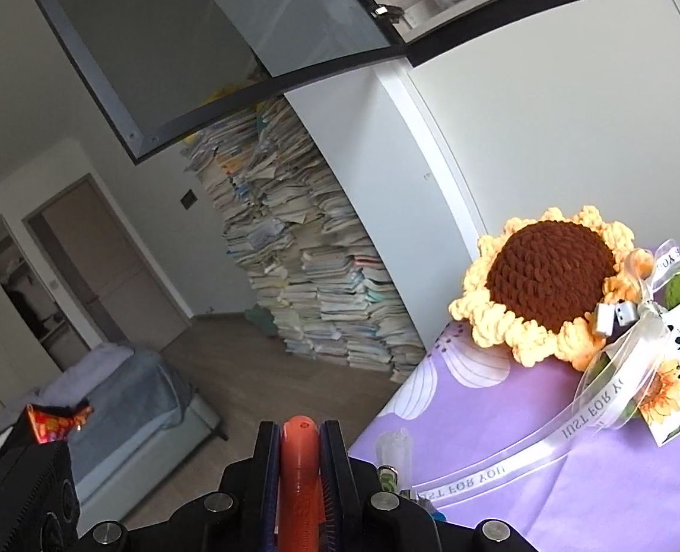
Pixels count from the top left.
**Question:** Taking the point at x=363, y=284 as the reference, how far behind it is the point at x=76, y=325 in depth, in m?
**Answer:** Approximately 1.86 metres.

**Question:** How far off is the point at x=76, y=325 from the point at x=158, y=57, in m?
**Answer:** Approximately 3.64 metres.

**Question:** What's the length of the vector from the point at x=146, y=181 to the point at x=363, y=284, in m?
**Answer:** Approximately 2.24 metres.

**Question:** ok so the point at x=94, y=313 and the point at x=158, y=57, which one is further away from the camera in this shot
**Answer:** The point at x=94, y=313.

